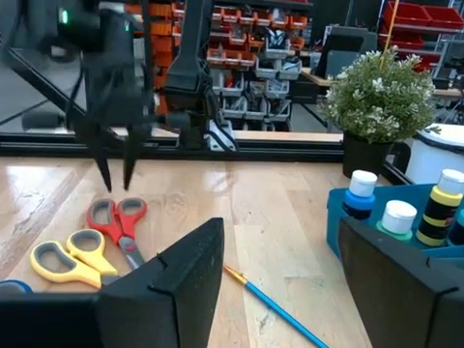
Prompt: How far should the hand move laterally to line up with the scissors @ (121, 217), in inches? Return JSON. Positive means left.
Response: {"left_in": 7.0}

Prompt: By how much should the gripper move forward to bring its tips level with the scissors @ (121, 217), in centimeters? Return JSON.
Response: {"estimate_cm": 26.2}

